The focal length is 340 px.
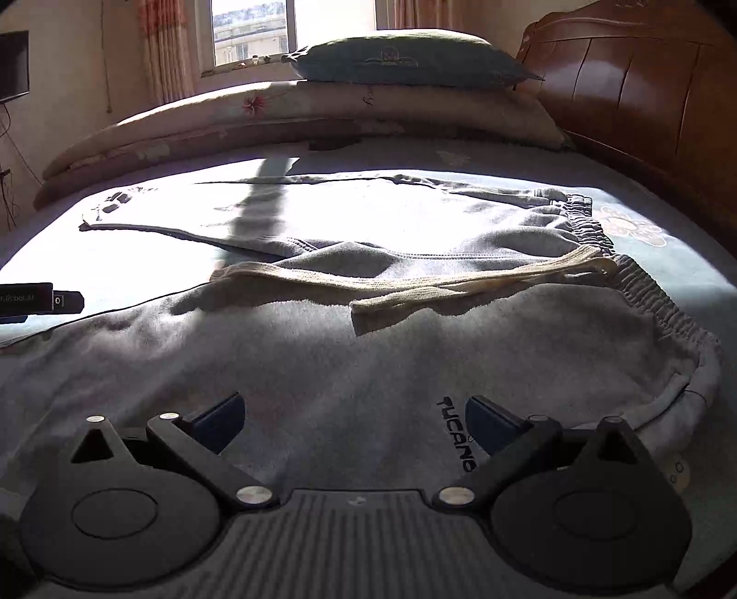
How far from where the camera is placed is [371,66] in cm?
74.9

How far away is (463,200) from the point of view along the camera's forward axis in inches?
16.04

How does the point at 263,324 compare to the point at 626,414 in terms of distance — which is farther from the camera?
the point at 263,324

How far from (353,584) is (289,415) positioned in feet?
0.496

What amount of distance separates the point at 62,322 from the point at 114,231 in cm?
25.6

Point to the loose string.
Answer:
[415, 284]

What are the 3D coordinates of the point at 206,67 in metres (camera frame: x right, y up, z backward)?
(-1.152, 1.902, -1.957)

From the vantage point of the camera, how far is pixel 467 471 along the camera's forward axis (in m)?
0.148

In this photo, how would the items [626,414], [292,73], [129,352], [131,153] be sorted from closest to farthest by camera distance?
[626,414]
[129,352]
[131,153]
[292,73]

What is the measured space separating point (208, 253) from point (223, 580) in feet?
1.209

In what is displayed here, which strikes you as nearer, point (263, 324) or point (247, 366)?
point (247, 366)

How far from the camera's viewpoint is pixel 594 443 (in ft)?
0.206

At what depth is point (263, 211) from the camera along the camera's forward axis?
433mm

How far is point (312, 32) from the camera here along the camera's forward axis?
1.896 m

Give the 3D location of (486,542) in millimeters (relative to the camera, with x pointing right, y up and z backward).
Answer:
(21, -36, -43)

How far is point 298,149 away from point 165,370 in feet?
2.384

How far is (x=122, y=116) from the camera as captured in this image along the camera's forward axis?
1822mm

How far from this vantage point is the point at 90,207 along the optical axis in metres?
0.614

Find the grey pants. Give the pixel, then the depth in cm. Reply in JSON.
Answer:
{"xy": [369, 350], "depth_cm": 21.7}
